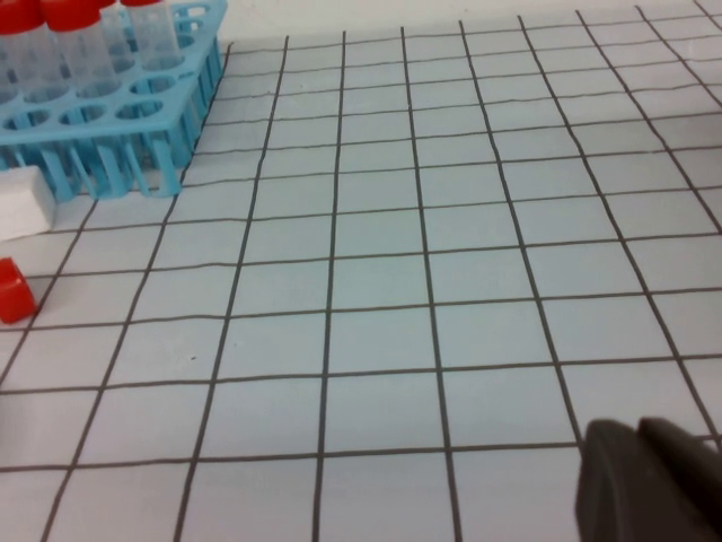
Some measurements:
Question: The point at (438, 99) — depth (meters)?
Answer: Looks like 0.477 m.

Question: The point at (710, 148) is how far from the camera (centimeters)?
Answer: Estimated at 40.8 cm.

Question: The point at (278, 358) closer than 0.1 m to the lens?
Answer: Nope

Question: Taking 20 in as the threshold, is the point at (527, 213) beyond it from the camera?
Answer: Nope

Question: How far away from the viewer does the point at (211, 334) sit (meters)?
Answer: Close to 0.319 m.

